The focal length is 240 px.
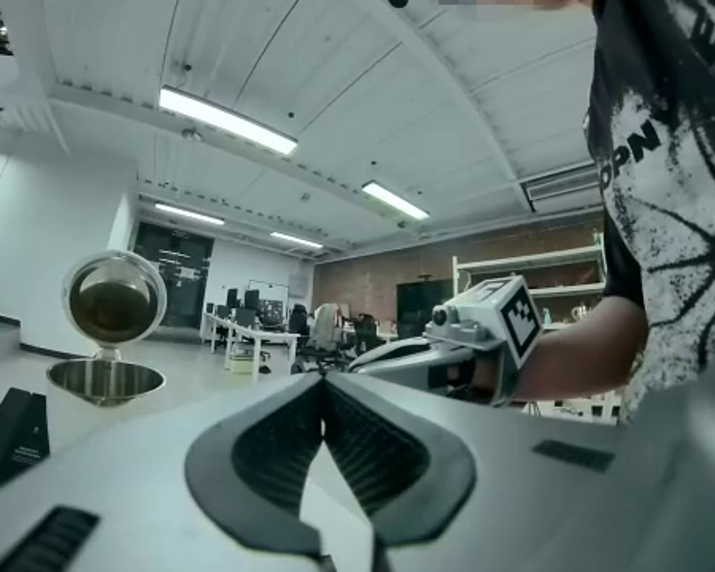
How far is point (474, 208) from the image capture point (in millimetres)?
3682

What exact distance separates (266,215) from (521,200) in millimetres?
4369

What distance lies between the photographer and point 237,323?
3208mm

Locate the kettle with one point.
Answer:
[108,378]

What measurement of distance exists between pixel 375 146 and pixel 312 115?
2.667ft

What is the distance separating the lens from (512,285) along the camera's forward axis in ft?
0.717

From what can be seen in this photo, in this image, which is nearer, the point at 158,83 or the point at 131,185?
the point at 158,83

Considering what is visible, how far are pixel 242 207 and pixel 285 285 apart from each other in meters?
1.832

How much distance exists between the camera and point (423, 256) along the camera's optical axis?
4628 millimetres

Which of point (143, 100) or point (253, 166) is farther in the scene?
point (253, 166)

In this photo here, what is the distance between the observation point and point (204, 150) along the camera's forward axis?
229.7 centimetres

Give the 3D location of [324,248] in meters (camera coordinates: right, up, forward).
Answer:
(-0.693, 0.801, 5.068)

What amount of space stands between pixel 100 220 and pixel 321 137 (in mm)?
3057

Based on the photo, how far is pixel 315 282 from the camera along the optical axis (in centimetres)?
579.6

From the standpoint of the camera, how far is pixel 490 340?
211 millimetres

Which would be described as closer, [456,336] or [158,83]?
[456,336]

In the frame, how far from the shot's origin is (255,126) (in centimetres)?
154.0

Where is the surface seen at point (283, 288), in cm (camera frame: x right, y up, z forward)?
(-155.2, -6.8, 491.0)
